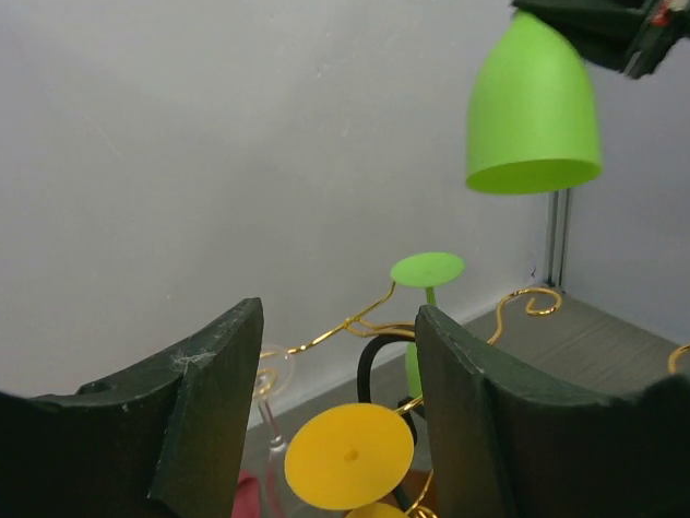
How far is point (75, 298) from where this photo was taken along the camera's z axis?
1.609 feet

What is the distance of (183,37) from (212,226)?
8.44 inches

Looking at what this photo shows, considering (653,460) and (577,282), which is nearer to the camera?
(653,460)

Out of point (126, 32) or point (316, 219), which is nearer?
point (126, 32)

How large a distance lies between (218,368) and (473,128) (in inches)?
9.50

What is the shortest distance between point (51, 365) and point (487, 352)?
56.3 centimetres

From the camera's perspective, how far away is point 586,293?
2.748ft

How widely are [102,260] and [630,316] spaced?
0.853m

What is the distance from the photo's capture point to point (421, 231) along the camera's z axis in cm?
70.0

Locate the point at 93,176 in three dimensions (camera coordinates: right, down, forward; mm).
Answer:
(-273, -90, 461)

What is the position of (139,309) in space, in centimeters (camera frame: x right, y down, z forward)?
(-25.6, 6.3, 52.8)

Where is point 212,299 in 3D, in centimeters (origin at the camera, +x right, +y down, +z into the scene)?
(-17.7, 5.5, 57.0)

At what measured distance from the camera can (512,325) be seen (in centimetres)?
75.7

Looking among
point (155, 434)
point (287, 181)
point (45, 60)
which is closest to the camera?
point (155, 434)

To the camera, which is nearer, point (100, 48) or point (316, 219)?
point (100, 48)

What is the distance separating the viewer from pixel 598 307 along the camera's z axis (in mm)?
822

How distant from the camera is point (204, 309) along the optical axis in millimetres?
569

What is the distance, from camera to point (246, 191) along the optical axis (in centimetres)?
54.6

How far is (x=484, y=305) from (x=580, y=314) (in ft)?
0.541

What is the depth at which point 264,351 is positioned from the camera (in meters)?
0.361

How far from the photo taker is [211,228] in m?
0.540

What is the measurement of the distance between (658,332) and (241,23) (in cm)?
76.5

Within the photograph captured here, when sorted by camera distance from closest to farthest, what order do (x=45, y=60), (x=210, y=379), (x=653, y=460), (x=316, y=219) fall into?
(x=653, y=460) → (x=210, y=379) → (x=45, y=60) → (x=316, y=219)
